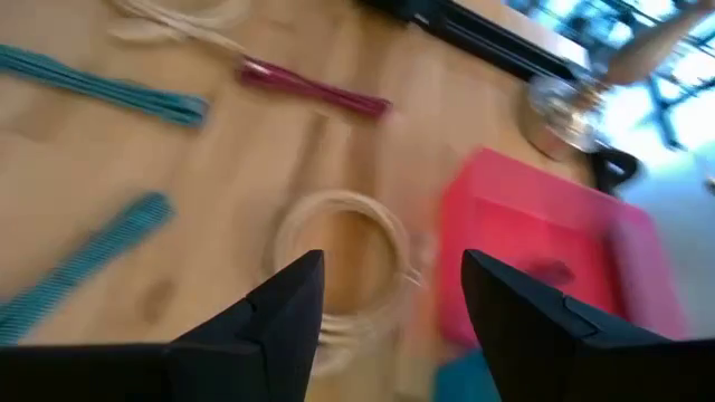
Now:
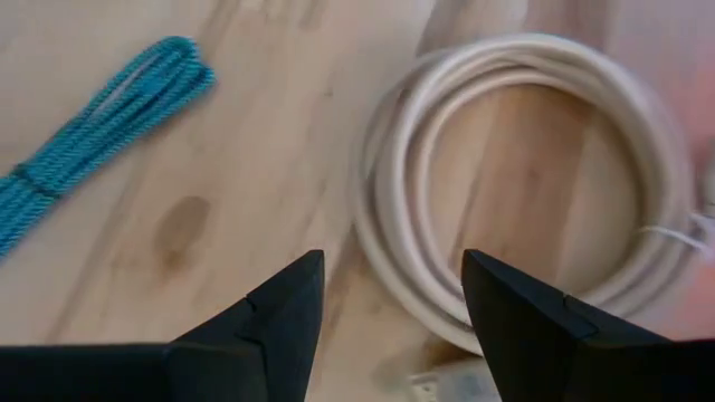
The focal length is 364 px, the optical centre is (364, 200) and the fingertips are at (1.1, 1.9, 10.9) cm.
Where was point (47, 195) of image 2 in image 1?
[69, 285]
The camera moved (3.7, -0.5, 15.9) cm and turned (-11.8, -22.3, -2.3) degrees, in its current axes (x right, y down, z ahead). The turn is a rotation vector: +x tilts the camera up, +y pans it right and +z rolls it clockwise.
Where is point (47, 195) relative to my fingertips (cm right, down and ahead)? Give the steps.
In image 1: (69, 285)
Lens distortion: small
Corrected for the turn = (69, 285) rotated by (11.8, 22.3, 2.3) degrees = (257, 192)
Disparity in x = 257 − 47 = 210 px
Pixels from centre = 257 − 364 = -107 px
Depth = (focal length × move right − pixels from centre × move ahead) ÷ disparity = (364 × 3.7 − (-107) × 15.9) ÷ 210 = (1346.8 − (-1701.3)) ÷ 210 = 3048.1 ÷ 210 = 14.5 cm
Right of the camera ≈ -12.9 cm
Down from the camera ≈ -0.2 cm
From the fingertips = (right, down, depth) − fingertips = (-12.9, -0.2, 14.5) − (1.1, 1.9, 10.9) = (-14.0, -2.1, 3.6) cm
Between the fingers? no
